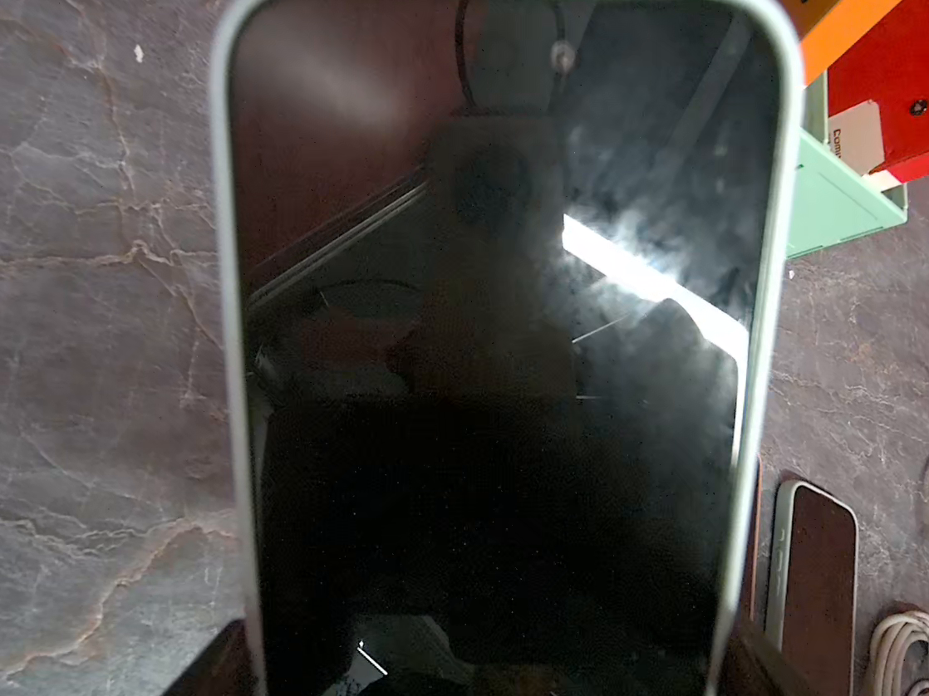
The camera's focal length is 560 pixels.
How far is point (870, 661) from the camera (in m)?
0.38
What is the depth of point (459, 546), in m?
0.08
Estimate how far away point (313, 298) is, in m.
0.07
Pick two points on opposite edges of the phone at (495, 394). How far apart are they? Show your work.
True size ≈ 7.4 cm
Edge pixels: (229, 394), (764, 394)
Apparent size = 764 - 229 = 535 px
